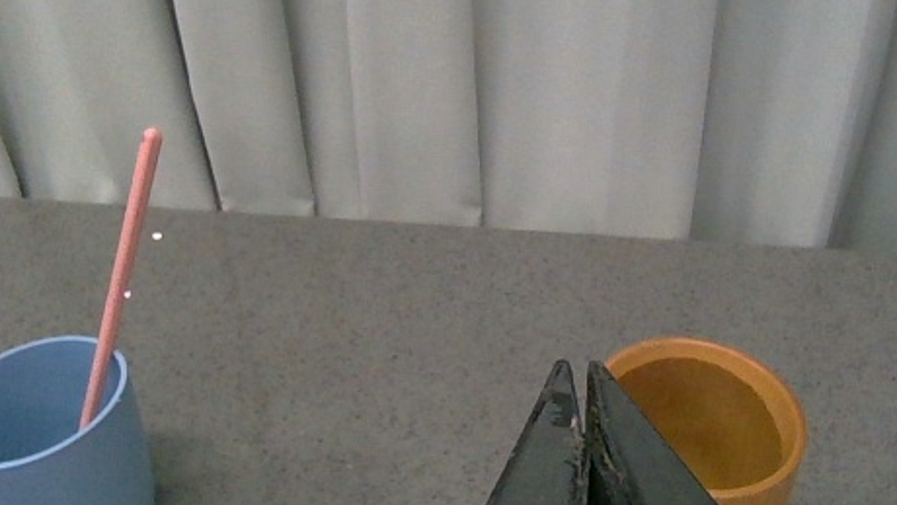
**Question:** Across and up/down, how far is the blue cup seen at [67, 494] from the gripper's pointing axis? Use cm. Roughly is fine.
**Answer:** Go 19 centimeters left and 20 centimeters down.

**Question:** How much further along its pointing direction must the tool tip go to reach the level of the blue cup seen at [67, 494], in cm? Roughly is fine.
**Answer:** Roughly 15 centimeters.

